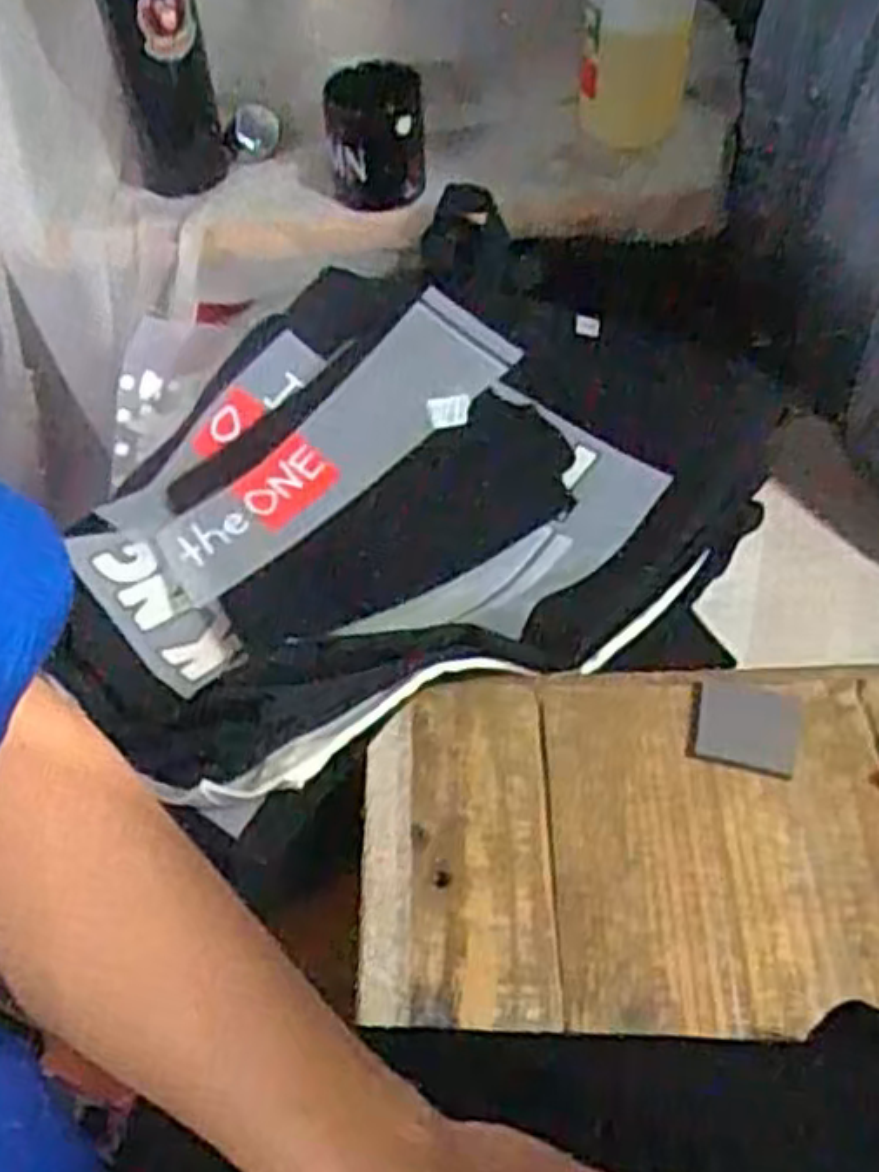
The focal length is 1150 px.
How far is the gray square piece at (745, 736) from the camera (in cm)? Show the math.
Edge pixels: (692, 719), (799, 737)
Actual span ~ 6.4 cm
Span in the image = sqrt((799 - 692)**2 + (737 - 719)**2) = 109 px
Distance = focal length * actual span / span in the image = 1150 * 6.4 / 109 = 67.5 cm
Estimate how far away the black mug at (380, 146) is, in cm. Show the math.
Edge pixels: (369, 60), (381, 213)
Actual span ~ 13.2 cm
Span in the image = sqrt((381 - 369)**2 + (213 - 60)**2) = 153 px
Distance = focal length * actual span / span in the image = 1150 * 13.2 / 153 = 99.2 cm
